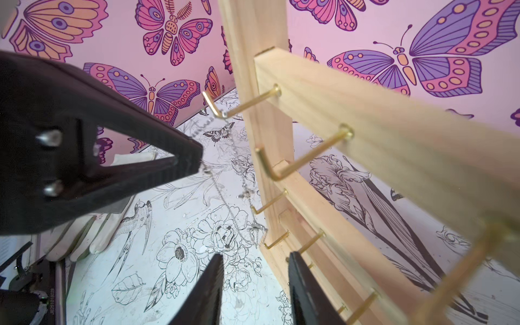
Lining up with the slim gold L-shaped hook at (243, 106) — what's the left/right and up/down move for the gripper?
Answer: left: 0.8 centimetres; up: 6.6 centimetres
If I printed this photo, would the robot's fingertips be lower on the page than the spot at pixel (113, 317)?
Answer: no
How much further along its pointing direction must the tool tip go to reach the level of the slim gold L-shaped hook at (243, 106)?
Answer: 4.4 centimetres
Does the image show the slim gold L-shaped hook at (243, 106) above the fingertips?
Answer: yes
